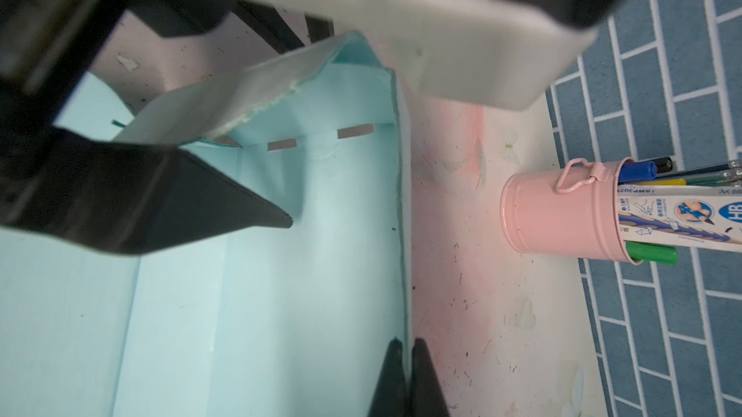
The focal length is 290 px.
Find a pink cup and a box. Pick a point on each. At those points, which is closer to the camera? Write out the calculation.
Pink cup: at (558, 208), depth ≈ 29.5 cm
Box: at (721, 219), depth ≈ 23.4 cm
Compare the depths: 23.4 < 29.5
Closer to the camera: box
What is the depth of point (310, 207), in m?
0.15
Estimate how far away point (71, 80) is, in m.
0.05
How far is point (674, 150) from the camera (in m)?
0.35
